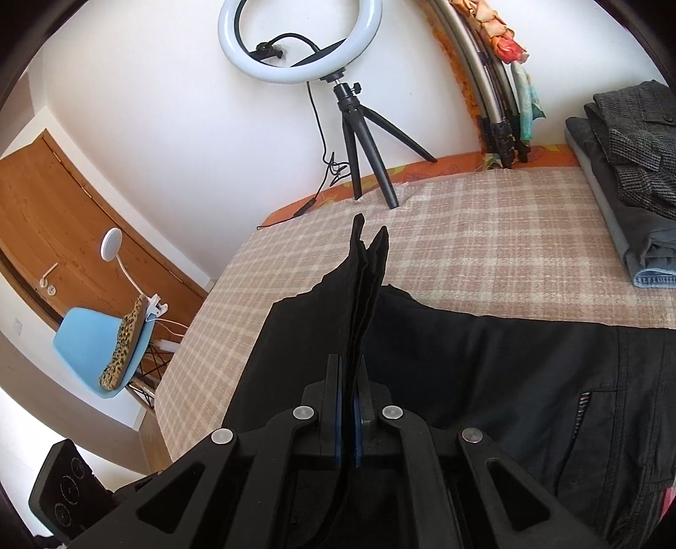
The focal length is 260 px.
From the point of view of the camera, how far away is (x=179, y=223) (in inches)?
44.99

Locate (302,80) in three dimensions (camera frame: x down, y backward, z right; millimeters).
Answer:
(-309, -281, -56)

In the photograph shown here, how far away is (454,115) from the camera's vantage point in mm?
310

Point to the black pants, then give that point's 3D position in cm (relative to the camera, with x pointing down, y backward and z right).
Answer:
[485,380], at (6.2, -15.7, 10.3)

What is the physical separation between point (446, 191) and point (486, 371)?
0.253 metres

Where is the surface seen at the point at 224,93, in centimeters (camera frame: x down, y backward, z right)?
(-44.8, -41.2, -26.1)

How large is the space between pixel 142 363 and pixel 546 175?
1.339 metres

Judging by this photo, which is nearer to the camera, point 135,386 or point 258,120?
point 258,120

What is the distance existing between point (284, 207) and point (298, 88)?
1.204ft

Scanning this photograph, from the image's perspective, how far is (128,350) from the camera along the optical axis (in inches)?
24.57

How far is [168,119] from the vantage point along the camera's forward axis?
51.8 centimetres

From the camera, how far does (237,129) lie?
1.647 feet

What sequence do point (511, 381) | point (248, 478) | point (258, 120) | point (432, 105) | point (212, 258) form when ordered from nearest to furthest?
1. point (248, 478)
2. point (511, 381)
3. point (432, 105)
4. point (258, 120)
5. point (212, 258)

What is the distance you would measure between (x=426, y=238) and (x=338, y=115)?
0.987 feet

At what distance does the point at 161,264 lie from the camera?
4.798 feet

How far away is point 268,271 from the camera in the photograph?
471mm

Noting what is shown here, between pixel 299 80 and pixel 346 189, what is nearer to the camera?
pixel 299 80

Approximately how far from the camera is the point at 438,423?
15.5 cm
